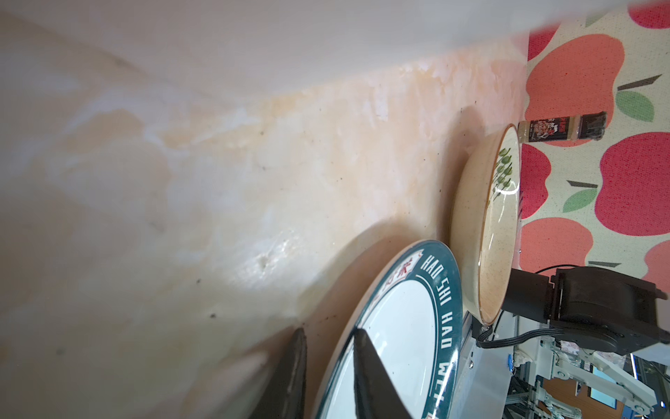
How much distance separates the camera from the spot at pixel (268,74), in m? Just the number. -> 0.077
Camera-to-spot at pixel (527,293) range, in m? Just the number. -> 0.328
Which of these is closer to the viewer: the spot at pixel (240,342) or the spot at pixel (477,282)? -> spot at pixel (240,342)
